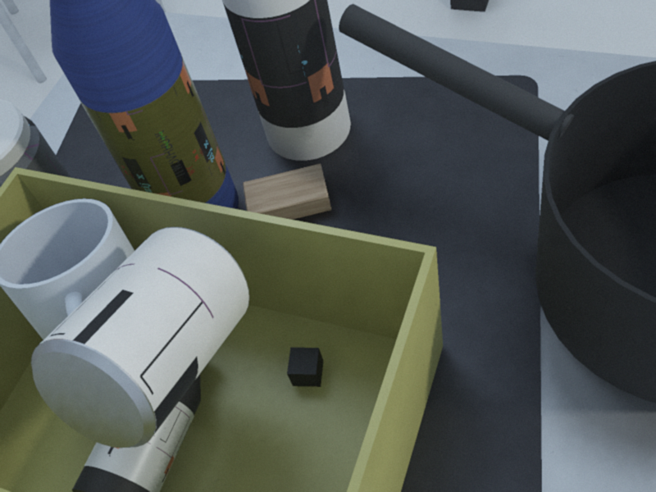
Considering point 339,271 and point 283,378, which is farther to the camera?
point 283,378

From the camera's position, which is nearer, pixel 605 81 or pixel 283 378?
pixel 605 81

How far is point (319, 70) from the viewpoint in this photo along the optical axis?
570 millimetres

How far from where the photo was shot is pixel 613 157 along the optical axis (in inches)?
21.47

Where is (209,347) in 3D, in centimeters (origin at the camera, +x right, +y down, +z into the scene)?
(-6.5, 5.6, 40.5)

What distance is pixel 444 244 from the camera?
0.56 meters

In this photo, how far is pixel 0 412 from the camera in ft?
1.77

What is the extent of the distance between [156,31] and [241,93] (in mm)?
238

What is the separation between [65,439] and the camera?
0.52 meters

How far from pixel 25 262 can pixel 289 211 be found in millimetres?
202

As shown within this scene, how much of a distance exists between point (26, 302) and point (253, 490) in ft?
0.60

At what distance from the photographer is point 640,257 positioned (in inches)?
20.76

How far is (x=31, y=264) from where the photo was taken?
496 mm

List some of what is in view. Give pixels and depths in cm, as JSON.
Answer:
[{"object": "can", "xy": [141, 338], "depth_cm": 36.6}]

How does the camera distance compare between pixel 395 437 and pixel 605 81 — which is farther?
pixel 605 81

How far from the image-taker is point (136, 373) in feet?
1.17

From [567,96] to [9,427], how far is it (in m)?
0.52

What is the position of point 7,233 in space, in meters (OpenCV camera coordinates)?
(-0.222, -0.009, 0.513)
